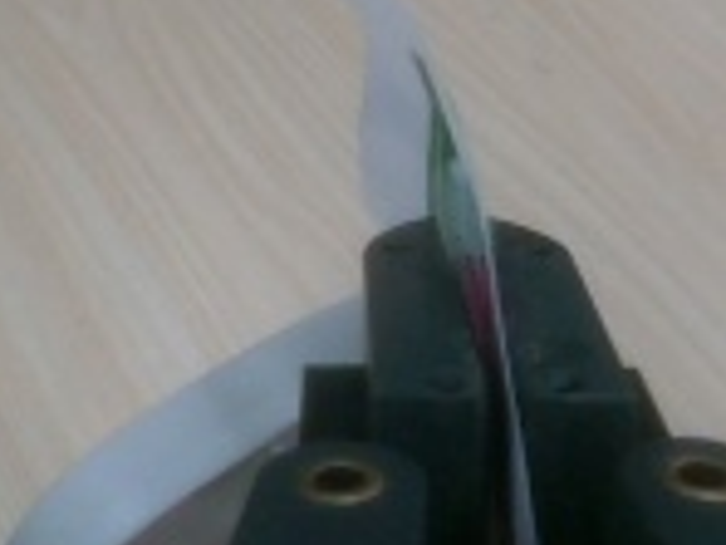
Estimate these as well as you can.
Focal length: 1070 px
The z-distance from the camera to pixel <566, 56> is 43 centimeters.
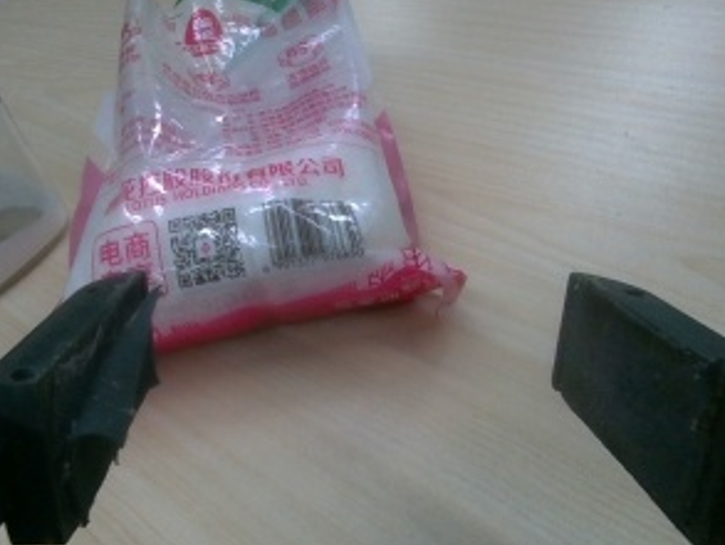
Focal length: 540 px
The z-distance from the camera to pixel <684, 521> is 8 centimeters.
